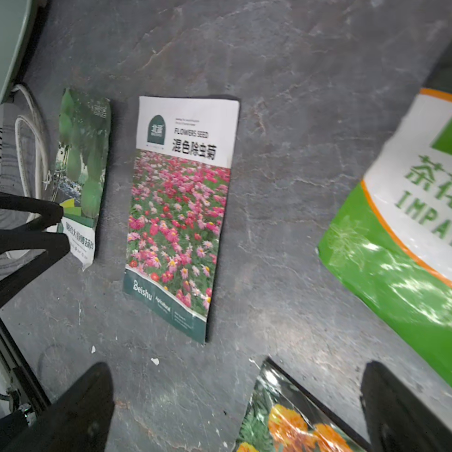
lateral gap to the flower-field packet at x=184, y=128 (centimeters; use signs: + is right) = -4.5
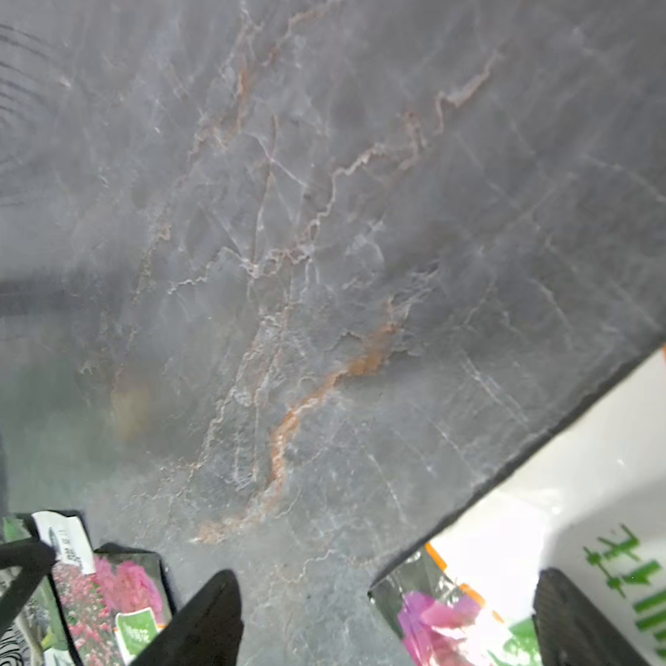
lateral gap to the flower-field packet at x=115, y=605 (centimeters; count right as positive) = -19.0
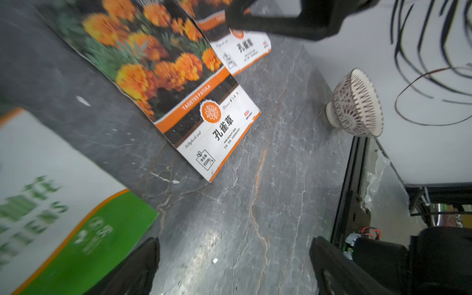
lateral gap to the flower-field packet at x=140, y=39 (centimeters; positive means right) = -8.8
